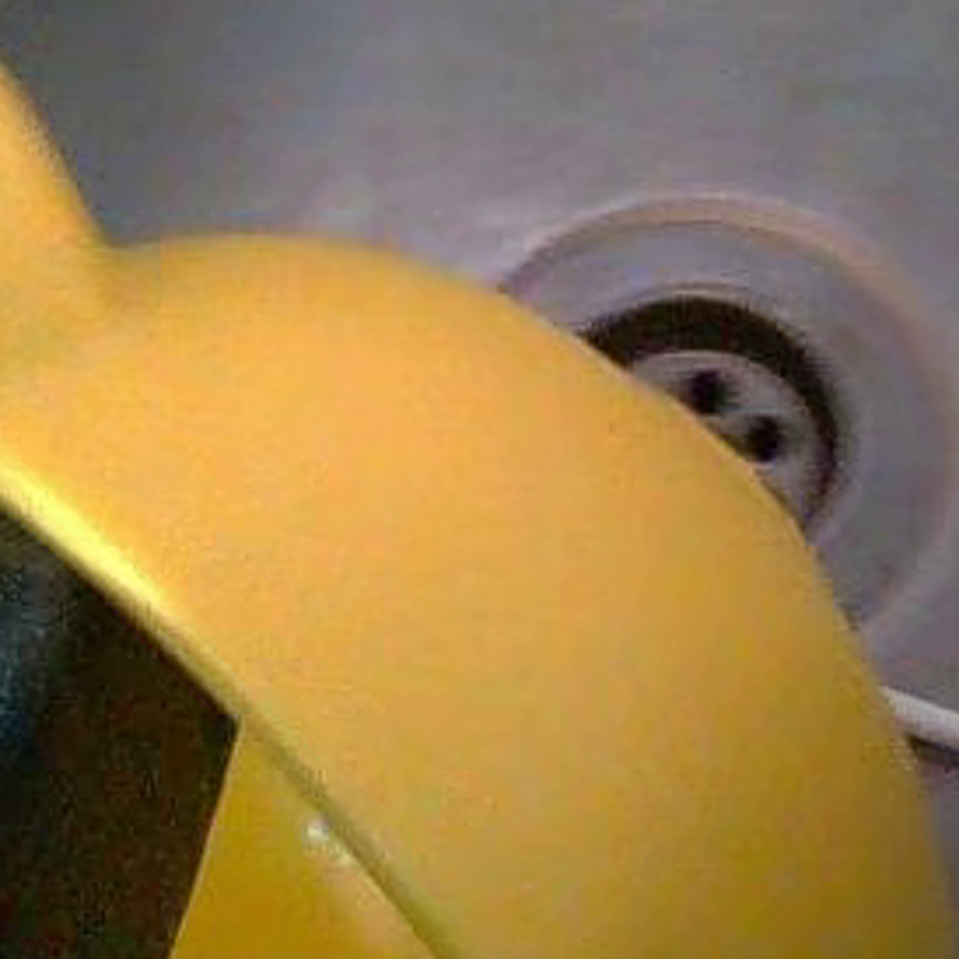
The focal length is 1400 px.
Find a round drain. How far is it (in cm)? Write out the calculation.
Location: (722, 306)
Opposite edges: (621, 214), (936, 512)
Size in pixels = sqrt((936 - 621)**2 + (512 - 214)**2) = 434 px
Physical size ~ 7.4 cm
Distance from the camera = focal length * physical size / size in pixels = 1400 * 7.4 / 434 = 23.9 cm
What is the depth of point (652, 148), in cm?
24.4
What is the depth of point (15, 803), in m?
0.062
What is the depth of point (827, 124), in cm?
24.2
